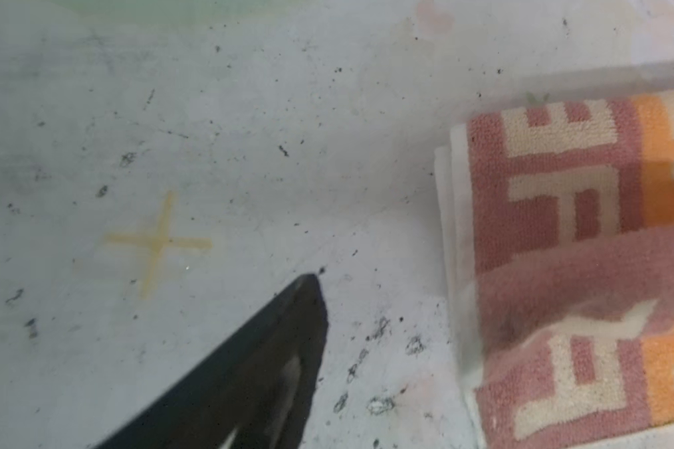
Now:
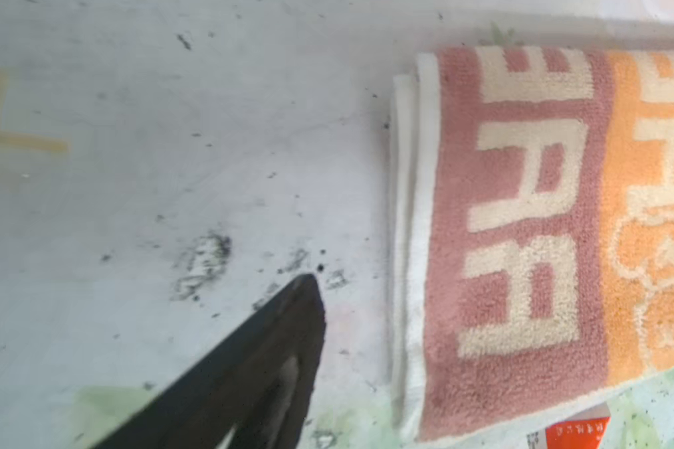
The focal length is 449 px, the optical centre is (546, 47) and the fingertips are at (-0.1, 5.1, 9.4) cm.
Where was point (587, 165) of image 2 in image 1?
[626, 209]
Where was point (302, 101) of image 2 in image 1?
[373, 186]
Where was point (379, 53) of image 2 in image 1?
[430, 136]
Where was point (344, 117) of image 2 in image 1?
[408, 196]
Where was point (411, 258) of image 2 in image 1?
[463, 310]
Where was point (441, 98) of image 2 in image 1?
[469, 158]
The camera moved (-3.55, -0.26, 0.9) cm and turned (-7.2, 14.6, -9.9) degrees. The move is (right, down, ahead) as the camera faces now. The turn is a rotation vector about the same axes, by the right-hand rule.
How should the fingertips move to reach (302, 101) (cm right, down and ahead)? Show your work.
Same point in image 1: (373, 186)
Lens distortion: small
With the camera's turn undone = (373, 186) rotated by (7.2, -14.6, 9.9) degrees = (211, 96)
Parallax in x = 211 − 302 = -91 px
Pixels from centre = 211 − 546 = -335 px
Depth = (focal length × move right − pixels from centre × move ahead) / parallax = (449 × (-3.55) − (-335) × 0.9) / (-91) = (-1593.95 − (-301.5)) / (-91) = -1292.45 / (-91) = 14.2 cm
Right of the camera = (x − centre x) × depth / focal length = (302 − 546) × 14.2 / 449 = -7.7 cm
Down from the camera = (y − centre y) × depth / focal length = (101 − 47) × 14.2 / 449 = 1.7 cm
From the fingertips = (right, down, depth) − fingertips = (-7.7, 1.7, 14.2) − (-0.1, 5.1, 9.4) = (-7.6, -3.4, 4.8) cm
Between the fingers? no
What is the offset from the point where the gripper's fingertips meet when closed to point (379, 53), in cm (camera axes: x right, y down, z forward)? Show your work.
Same point in image 1: (430, 136)
Lens distortion: small
With the camera's turn undone = (430, 136) rotated by (7.2, -14.6, 9.9) degrees = (289, 51)
Parallax in x = 289 − 379 = -90 px
Pixels from centre = 289 − 546 = -257 px
Depth = (focal length × move right − pixels from centre × move ahead) / parallax = (449 × (-3.55) − (-257) × 0.9) / (-90) = (-1593.95 − (-231.3)) / (-90) = -1362.65 / (-90) = 15.1 cm
Right of the camera = (x − centre x) × depth / focal length = (379 − 546) × 15.1 / 449 = -5.6 cm
Down from the camera = (y − centre y) × depth / focal length = (53 − 47) × 15.1 / 449 = 0.2 cm
From the fingertips = (right, down, depth) − fingertips = (-5.6, 0.2, 15.1) − (-0.1, 5.1, 9.4) = (-5.5, -4.9, 5.7) cm
Between the fingers? no
